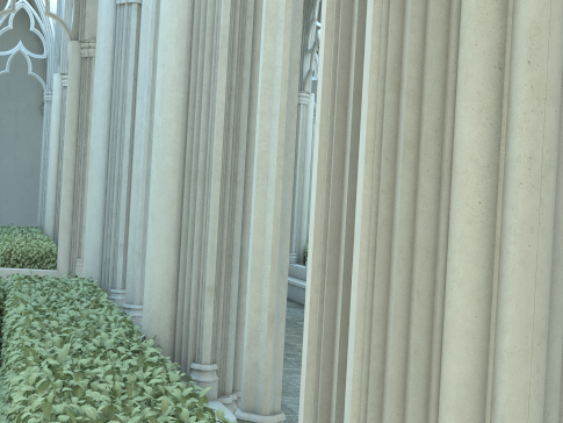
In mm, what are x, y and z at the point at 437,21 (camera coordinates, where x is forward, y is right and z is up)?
(2719, 404, 496)

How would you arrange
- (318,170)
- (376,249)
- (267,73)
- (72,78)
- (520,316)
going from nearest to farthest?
1. (520,316)
2. (376,249)
3. (318,170)
4. (267,73)
5. (72,78)

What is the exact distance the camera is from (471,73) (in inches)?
105

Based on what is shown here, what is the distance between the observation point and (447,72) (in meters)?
2.72

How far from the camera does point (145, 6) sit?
938cm

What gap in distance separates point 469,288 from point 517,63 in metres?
0.58

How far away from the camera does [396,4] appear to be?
2765 mm

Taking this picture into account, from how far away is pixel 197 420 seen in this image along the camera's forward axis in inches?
171

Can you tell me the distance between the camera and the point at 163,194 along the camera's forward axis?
6.42 metres

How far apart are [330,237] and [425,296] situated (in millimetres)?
511

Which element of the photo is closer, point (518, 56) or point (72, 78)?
point (518, 56)

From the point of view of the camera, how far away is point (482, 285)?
2.66 meters

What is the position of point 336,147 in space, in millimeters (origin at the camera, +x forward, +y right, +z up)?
(3164, 165, 197)

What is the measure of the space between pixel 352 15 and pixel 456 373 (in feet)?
3.77

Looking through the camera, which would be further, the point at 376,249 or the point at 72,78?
the point at 72,78

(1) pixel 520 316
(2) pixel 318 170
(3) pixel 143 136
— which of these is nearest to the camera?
(1) pixel 520 316

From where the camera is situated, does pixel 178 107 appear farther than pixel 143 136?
No

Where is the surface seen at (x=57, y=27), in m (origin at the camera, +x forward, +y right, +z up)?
(22.80, -5.04, 4.15)

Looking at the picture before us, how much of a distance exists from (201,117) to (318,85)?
3194mm

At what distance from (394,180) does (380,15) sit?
444 millimetres

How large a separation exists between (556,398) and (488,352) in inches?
9.2

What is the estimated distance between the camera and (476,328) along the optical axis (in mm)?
2658

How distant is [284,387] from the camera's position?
33.5 feet
